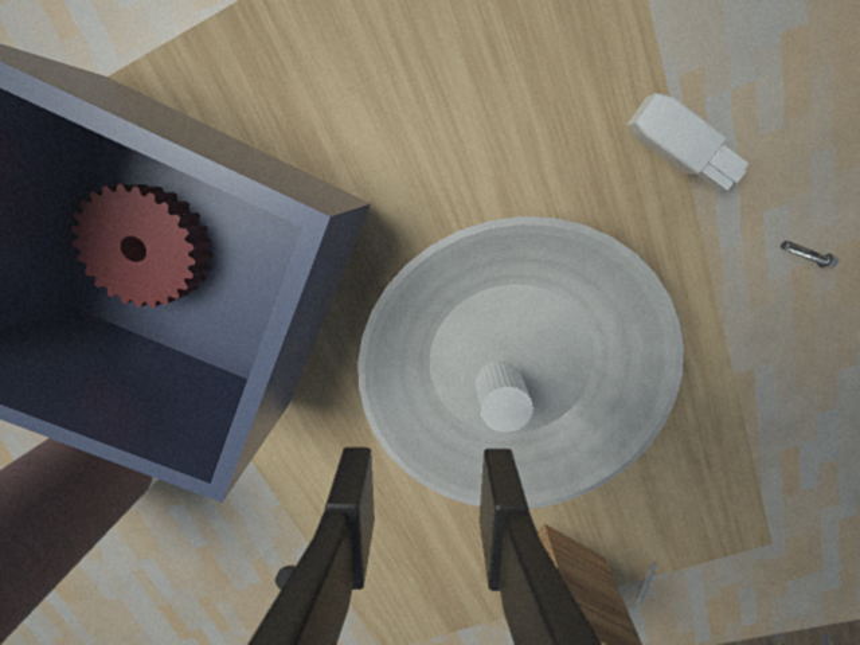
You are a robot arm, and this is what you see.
**TCP to the gear @ <125, 253>, side/vertical/depth components? Answer in centimetres. No need to be exact. Format: JSON Positive means right and down and forward.**
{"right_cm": -13, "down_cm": -4, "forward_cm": 9}

**In camera terms, does the TCP go up or down to point at the plug @ <685, 141>? Format: JSON**
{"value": "up"}

**What is the projected distance from the fingertips to the cap @ <503, 397> along the approach direction? Answer in centimetres. No need to be exact. Format: JSON**
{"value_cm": 7}

**If I want the fingers aimed exactly at the driver bit @ <647, 582>, how do I shift them without going forward? Answer in centimetres. No need to be exact. Format: JSON Count right and down as positive.**
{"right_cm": 13, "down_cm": 15}

**Wrist camera view: which way, up or down, to aim the gripper at the plate @ <535, 321>? Format: JSON**
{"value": "up"}

**What would it take, sideways and vertically, for the arm to point at the block @ <591, 587>? Answer in centimetres. No need to be exact. Format: JSON Count right and down as positive.**
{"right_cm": 8, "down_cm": 12}

